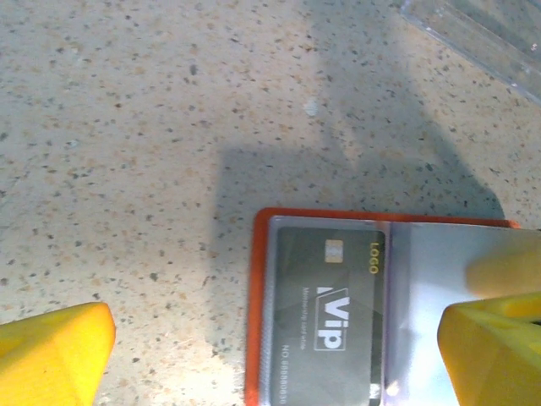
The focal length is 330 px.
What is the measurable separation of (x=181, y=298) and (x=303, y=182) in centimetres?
8.4

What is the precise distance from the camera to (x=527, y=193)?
188 mm

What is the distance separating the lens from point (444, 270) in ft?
0.537

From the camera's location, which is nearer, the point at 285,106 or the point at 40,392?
the point at 40,392

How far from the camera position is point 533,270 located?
144 mm

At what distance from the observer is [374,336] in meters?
0.160

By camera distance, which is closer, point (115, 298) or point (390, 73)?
point (115, 298)

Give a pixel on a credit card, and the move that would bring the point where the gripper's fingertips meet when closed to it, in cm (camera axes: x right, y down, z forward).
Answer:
[334, 313], offset (3.0, 1.9, 6.5)

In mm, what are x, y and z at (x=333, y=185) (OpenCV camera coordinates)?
(33, -9, 174)

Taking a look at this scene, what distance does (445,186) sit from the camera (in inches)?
7.14

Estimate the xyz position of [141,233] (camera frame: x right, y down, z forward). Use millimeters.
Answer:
(-63, 15, 160)

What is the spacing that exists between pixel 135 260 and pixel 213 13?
0.131 m

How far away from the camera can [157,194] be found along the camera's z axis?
16.2 centimetres

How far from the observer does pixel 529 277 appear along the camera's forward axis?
0.144 meters

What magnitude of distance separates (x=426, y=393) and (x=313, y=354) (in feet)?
0.203

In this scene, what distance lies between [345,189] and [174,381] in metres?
0.128

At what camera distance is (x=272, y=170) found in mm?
170
